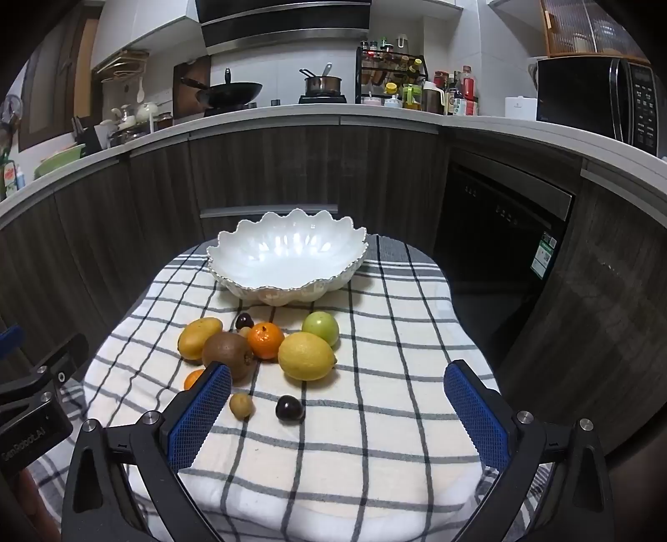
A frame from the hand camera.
<question>Tell me if the lemon near (x=307, y=355) is nearer to the camera than 10 centimetres. (Y/N)</question>
<answer>N</answer>
<question>Can the camera see the small brown fruit right now? (Y/N)</question>
<answer>Y</answer>
<question>Locate the mango with one point.</question>
<answer>(x=199, y=338)</answer>
<question>How far is pixel (x=319, y=288) from pixel (x=466, y=317)? I need it in cm.</question>
<answer>57.9 centimetres</answer>
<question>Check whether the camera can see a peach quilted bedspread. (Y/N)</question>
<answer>N</answer>
<question>Where in the image do you see a green fruit, and how far from the camera (in cm)?</question>
<answer>(x=320, y=327), 30.6 centimetres</answer>
